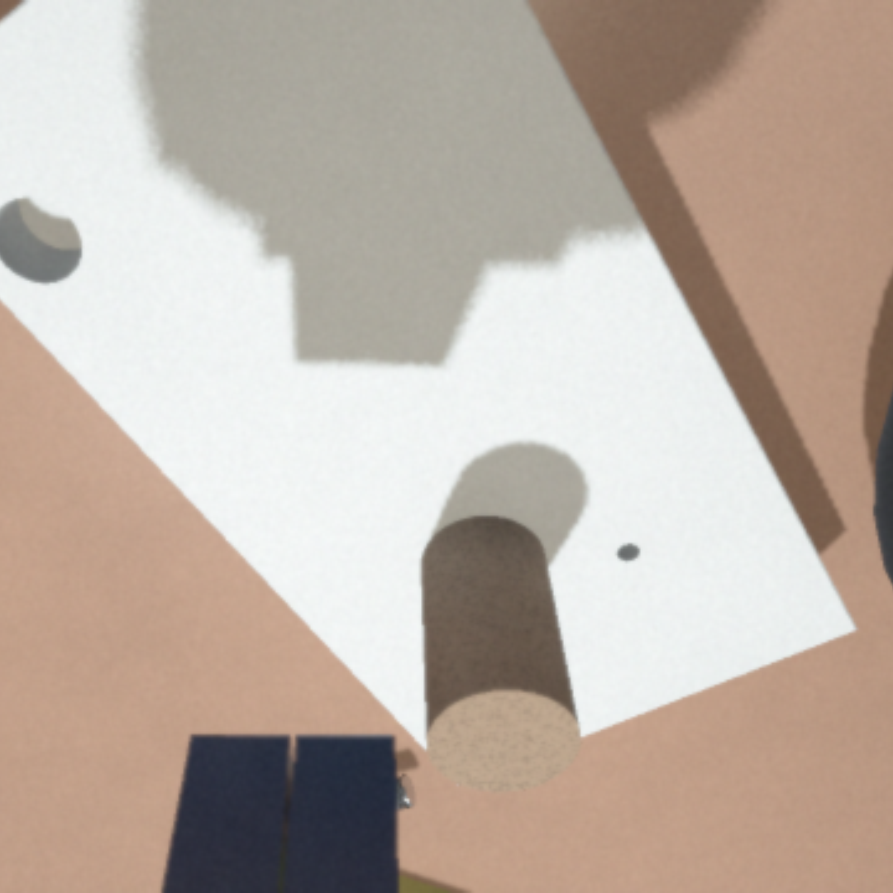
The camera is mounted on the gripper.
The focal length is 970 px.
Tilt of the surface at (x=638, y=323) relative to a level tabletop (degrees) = 0
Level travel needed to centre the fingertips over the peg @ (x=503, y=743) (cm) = 4.5
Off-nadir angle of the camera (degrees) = 34
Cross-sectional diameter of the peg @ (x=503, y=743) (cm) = 2.8
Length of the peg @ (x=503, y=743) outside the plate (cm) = 5.0
